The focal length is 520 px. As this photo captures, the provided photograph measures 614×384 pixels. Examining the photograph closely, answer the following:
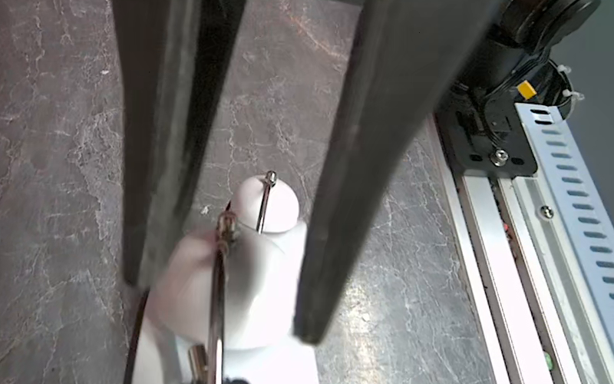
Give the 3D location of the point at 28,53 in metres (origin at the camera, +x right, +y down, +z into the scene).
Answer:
(-0.228, -0.105, 0.381)

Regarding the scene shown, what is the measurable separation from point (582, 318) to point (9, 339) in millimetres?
381

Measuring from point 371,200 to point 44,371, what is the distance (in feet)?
0.918

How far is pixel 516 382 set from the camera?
382 mm

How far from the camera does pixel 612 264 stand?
44.3 centimetres

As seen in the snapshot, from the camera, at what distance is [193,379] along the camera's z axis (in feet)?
0.389

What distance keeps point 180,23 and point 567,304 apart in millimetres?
399

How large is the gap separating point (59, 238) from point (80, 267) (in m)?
0.024

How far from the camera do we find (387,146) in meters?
0.085

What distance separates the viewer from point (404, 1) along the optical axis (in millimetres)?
79

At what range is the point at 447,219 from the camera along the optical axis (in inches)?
16.64

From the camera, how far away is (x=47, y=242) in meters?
0.324

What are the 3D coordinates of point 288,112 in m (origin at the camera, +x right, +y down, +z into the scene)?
(-0.018, -0.063, 0.427)

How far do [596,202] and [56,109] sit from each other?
17.09 inches

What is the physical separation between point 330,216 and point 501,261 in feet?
1.173

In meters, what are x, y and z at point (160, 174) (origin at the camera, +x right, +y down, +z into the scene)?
(-0.026, -0.003, 0.090)

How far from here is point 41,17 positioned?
0.399 meters

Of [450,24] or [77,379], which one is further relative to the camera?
[77,379]

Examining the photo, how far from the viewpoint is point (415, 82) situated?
82 mm
